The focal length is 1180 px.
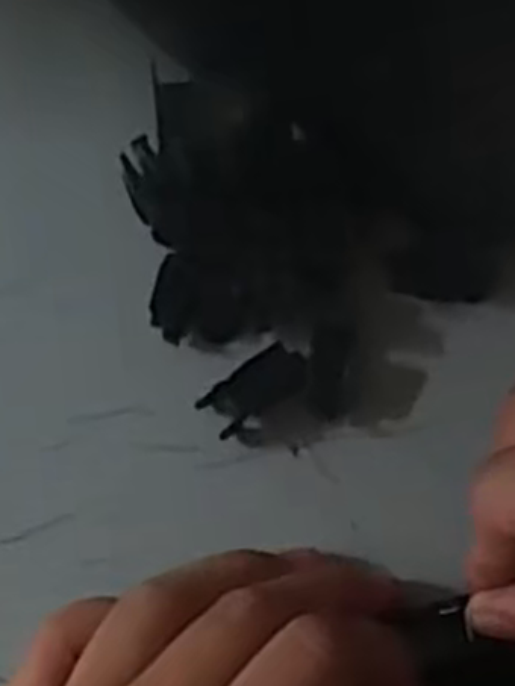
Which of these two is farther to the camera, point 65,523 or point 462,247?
point 462,247

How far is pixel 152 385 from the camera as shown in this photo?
29.5 cm

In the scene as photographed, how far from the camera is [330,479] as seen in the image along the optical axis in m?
0.291

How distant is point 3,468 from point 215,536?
5.5 centimetres

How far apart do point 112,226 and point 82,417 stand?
53mm

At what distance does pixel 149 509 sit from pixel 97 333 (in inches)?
1.90

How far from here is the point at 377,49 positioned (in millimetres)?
325

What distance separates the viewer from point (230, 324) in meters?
0.300

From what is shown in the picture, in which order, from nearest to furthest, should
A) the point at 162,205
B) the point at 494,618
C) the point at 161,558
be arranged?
the point at 494,618
the point at 161,558
the point at 162,205

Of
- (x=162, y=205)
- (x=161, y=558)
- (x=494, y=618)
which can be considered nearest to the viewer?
(x=494, y=618)

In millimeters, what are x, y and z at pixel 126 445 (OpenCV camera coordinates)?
(-32, 25, 288)

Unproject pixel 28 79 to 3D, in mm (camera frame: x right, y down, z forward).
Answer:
(-62, -71, 330)

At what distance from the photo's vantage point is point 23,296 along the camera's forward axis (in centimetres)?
30.6

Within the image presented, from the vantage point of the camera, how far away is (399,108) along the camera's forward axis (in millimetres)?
321

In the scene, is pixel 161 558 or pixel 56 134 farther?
pixel 56 134

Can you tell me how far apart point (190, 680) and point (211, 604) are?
0.021 metres

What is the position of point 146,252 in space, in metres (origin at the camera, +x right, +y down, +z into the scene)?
(-0.029, -0.023, 0.310)

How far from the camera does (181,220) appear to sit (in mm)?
308

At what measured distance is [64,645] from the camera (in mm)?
253

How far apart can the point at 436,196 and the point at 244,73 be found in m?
0.060

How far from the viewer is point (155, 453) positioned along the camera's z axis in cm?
28.7
